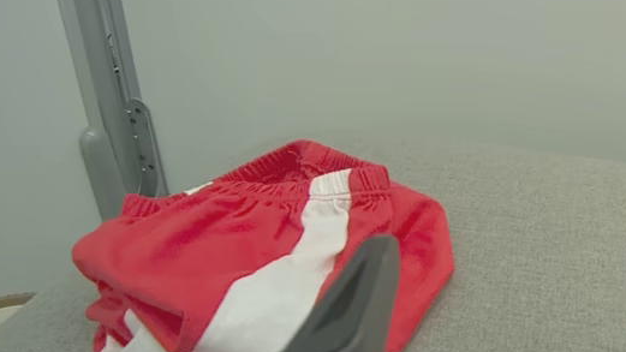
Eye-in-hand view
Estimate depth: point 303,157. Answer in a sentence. The depth is 15.5 inches.
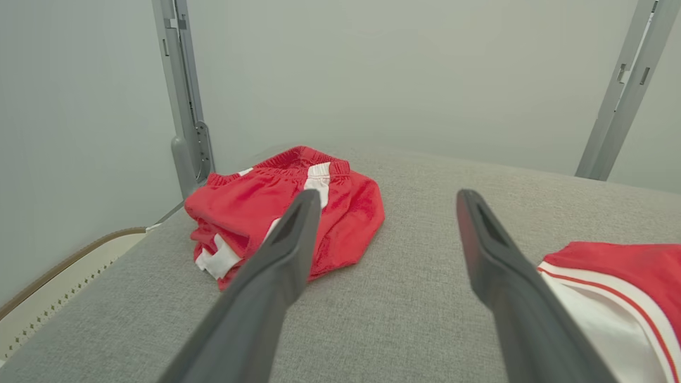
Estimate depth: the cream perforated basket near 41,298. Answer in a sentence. The depth is 22.1 inches.
